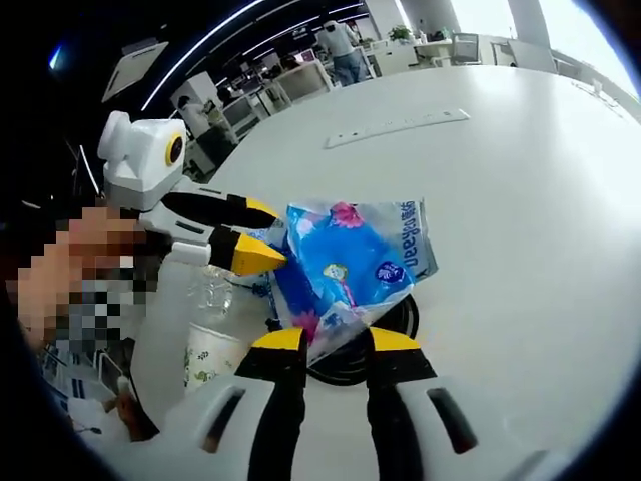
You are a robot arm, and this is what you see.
[request] Tell me how far into the scene the spot at (404, 183) sits, measured from the camera. Give it in centimeters. Tell me briefly.
[reply] It's roughly 25.0 cm from the lens.
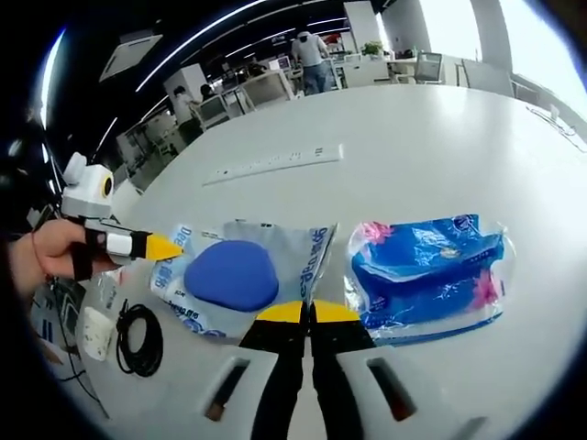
[request] Tell me how far into the scene the blue wipes pack at (426, 274) sits, measured from the camera. Give it in centimeters. Tell me briefly.
[reply] It's roughly 10.7 cm from the lens.
